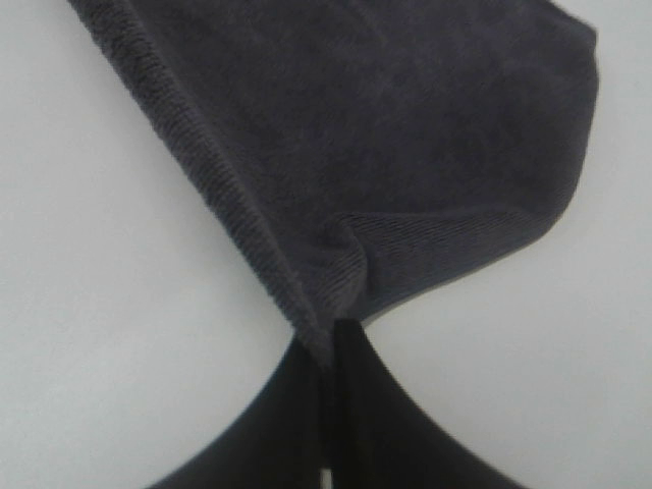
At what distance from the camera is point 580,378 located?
19.8cm

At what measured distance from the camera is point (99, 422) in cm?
16.1

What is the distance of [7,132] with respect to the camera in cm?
19.5

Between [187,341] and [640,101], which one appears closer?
[187,341]

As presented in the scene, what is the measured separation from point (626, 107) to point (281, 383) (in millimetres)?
256

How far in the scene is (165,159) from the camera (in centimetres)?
20.2

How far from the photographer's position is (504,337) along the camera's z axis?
20.0cm

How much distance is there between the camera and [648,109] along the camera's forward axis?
0.268 metres

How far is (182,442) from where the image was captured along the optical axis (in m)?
0.163

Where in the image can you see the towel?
(408,132)

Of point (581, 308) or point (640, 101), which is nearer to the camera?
point (581, 308)

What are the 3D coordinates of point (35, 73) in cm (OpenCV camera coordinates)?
(-11.7, -6.2, 20.8)

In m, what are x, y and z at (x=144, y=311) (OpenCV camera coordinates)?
(-0.063, 0.029, 0.177)

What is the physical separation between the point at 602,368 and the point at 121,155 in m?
0.206

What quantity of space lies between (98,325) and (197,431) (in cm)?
4.9

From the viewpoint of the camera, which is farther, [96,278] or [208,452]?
[96,278]

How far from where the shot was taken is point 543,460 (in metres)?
0.182

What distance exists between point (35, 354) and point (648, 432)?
0.220m
